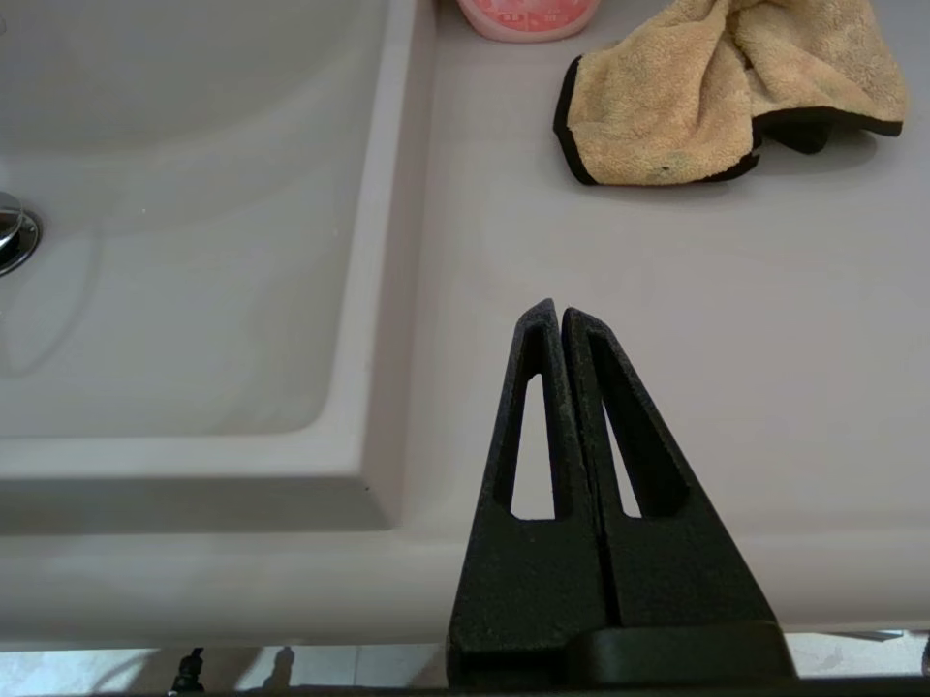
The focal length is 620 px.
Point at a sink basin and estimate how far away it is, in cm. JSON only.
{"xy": [153, 385], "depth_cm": 31.6}
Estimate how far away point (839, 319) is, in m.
0.28
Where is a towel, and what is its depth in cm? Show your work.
Pixel: (734, 71)
Edges: (561, 92), (905, 92)
Span in pixels = 905 - 561 = 344 px
Physical span: about 18.2 cm
Depth = focal length * physical span / span in pixels = 620 * 18.2 / 344 = 32.8 cm
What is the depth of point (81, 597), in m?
0.22
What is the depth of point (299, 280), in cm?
33.2
